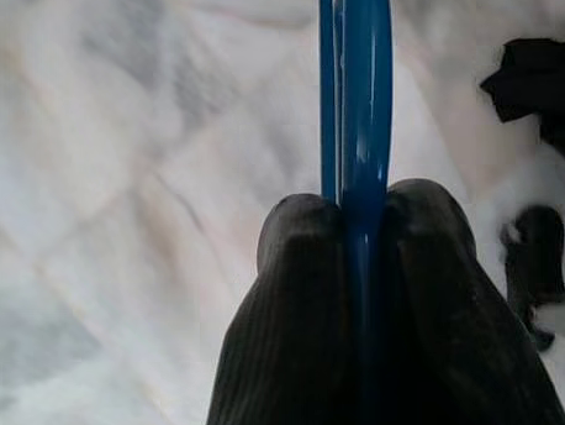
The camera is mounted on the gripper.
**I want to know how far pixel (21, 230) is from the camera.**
26.7 inches

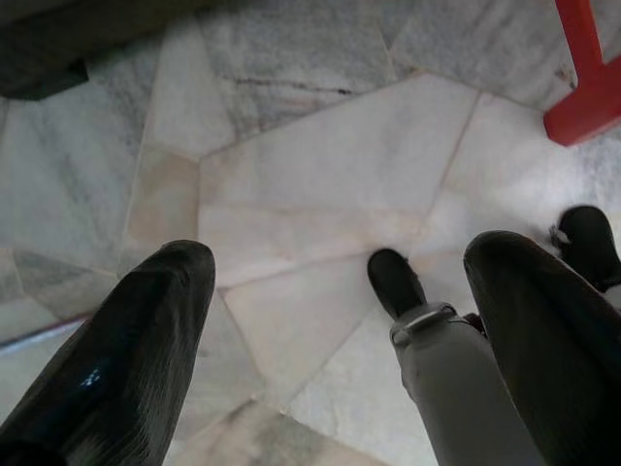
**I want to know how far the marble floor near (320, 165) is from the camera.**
25.8 inches

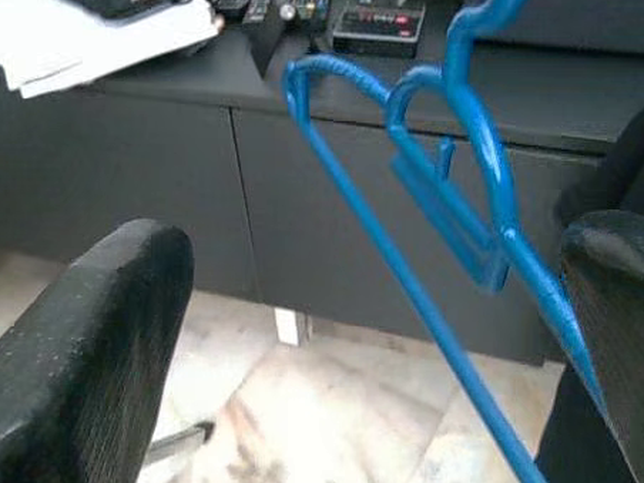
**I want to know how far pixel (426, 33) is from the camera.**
25.5 inches

